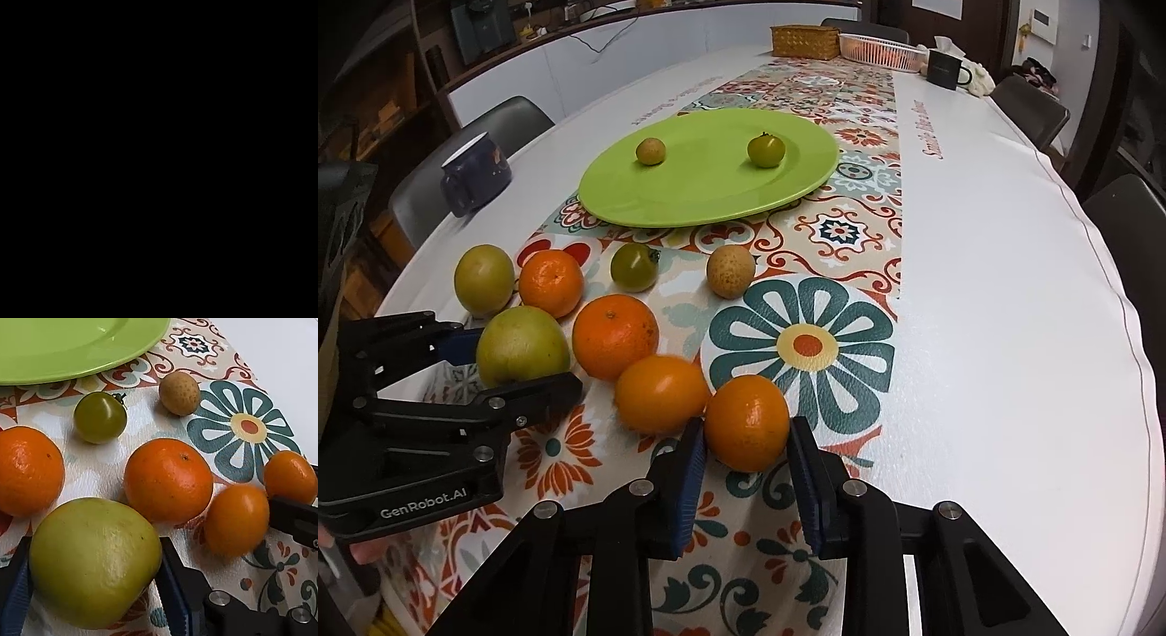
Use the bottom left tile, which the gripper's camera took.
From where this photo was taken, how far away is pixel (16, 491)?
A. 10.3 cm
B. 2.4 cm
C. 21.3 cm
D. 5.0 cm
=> A.
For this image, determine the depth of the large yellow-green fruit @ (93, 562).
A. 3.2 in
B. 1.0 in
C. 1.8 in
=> A.
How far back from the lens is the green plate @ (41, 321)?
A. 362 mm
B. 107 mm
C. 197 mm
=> C.
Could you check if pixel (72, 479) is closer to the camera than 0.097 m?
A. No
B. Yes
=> A.
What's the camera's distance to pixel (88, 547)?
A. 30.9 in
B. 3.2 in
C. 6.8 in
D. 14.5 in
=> B.
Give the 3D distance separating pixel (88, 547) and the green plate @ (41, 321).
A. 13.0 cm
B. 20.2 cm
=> B.
